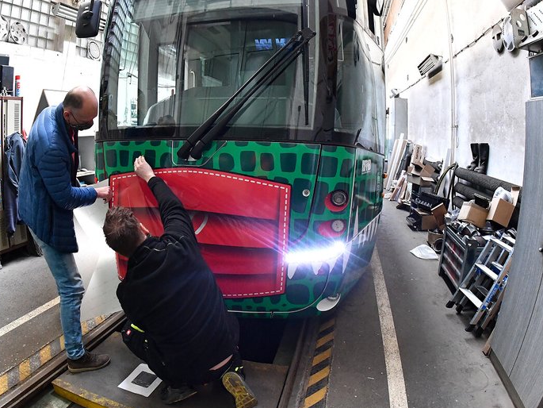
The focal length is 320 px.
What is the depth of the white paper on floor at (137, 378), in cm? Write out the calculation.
Edges: (121, 389), (147, 364)
Real size ≈ 23.7 cm
Size in the image = sqrt((147 - 121)^2 + (389 - 364)^2) = 36 px
Depth = focal length * real size / size in the image = 320 * 23.7 / 36 = 210.7 cm
